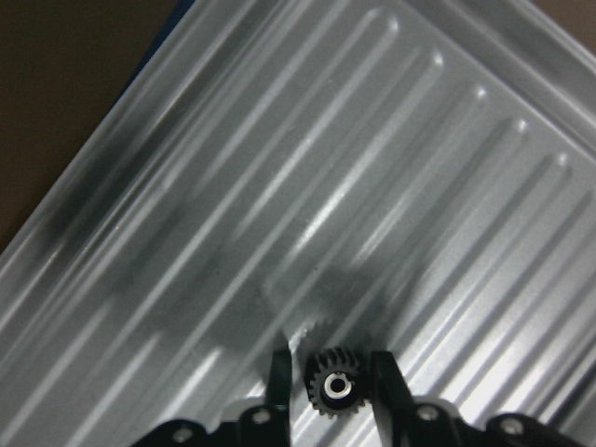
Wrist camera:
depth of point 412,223 154 mm.
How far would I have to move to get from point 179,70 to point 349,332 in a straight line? 108 mm.
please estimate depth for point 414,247 154 mm.
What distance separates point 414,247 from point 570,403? 83 mm.
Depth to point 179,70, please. 146 mm.
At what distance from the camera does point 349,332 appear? 154 mm.
